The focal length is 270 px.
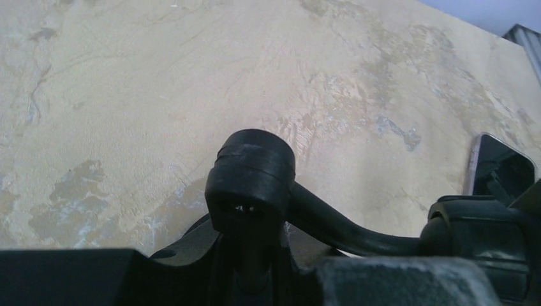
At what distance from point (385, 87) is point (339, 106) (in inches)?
3.37

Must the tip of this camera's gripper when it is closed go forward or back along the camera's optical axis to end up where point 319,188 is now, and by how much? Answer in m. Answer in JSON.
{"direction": "forward", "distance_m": 0.098}

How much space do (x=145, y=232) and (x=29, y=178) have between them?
8.9 cm

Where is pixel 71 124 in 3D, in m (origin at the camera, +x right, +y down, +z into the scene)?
(-0.163, -0.025, 0.217)

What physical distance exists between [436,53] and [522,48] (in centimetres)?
24.1

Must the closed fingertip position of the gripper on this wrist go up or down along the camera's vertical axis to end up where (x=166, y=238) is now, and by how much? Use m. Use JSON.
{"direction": "down", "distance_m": 0.033}

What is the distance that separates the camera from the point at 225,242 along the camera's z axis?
97mm

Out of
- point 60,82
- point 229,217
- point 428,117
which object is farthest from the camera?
point 428,117

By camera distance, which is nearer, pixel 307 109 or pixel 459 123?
pixel 307 109

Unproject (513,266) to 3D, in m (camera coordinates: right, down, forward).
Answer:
(0.083, 0.038, 0.094)

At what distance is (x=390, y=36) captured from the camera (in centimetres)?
41.5

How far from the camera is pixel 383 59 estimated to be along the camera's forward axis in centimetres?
37.7

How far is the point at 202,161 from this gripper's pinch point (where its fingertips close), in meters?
0.100

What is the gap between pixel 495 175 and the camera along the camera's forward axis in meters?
0.300

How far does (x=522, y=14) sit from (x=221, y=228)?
727 mm

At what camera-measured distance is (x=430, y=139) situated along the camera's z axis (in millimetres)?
317

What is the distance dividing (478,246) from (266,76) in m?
0.250

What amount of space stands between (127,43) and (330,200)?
0.253m

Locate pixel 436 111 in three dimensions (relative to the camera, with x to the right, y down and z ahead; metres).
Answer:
(0.206, -0.056, 0.347)

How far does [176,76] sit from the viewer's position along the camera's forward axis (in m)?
0.270

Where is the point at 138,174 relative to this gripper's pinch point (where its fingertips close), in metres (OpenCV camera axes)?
(-0.098, -0.010, 0.062)

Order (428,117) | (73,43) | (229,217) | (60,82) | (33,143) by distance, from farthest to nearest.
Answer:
(428,117) → (73,43) → (60,82) → (33,143) → (229,217)

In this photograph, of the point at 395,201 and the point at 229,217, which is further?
the point at 395,201

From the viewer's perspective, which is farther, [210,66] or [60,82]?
[210,66]

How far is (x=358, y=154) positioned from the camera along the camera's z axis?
27.7cm

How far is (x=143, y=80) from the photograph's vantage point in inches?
10.14

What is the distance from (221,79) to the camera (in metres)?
0.283
